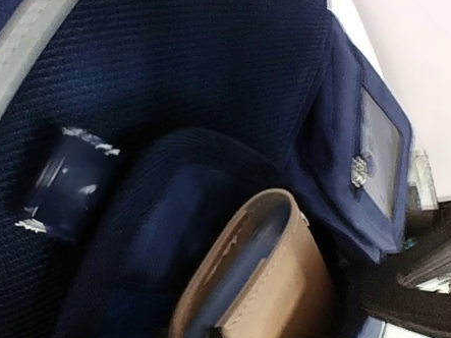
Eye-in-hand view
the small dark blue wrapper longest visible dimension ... 0.030 metres.
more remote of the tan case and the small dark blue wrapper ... The tan case.
